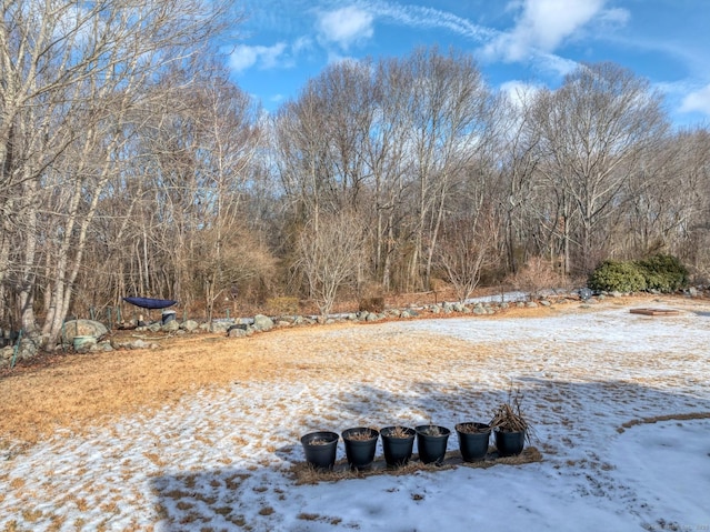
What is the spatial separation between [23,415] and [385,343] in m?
7.23

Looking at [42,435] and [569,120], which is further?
[569,120]

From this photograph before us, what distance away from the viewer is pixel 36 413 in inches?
231

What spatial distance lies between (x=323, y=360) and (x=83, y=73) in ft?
20.9

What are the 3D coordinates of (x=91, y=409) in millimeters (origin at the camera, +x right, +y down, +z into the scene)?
(-3635, 1977, 6075)

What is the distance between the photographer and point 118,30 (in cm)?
659

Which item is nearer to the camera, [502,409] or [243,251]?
[502,409]

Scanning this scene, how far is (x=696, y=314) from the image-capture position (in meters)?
13.8

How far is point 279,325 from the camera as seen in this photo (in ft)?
46.6

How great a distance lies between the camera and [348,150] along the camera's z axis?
2448cm

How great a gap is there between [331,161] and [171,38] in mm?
17990

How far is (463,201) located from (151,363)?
1119 inches

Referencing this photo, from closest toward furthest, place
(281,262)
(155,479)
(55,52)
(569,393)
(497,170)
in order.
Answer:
(155,479) < (569,393) < (55,52) < (281,262) < (497,170)

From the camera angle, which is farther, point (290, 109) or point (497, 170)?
point (497, 170)

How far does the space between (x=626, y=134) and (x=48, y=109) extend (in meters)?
26.2

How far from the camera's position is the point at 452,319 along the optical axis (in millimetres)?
15012

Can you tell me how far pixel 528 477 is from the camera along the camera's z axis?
376 cm

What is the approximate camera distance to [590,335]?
36.6 feet

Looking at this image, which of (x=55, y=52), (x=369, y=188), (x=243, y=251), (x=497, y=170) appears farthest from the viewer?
(x=497, y=170)

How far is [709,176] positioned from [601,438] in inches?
1277

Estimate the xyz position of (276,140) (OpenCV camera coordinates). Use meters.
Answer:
(-4.93, -7.85, 27.49)

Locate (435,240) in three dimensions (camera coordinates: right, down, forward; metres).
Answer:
(4.58, -1.47, 25.20)

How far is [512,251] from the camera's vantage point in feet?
88.5
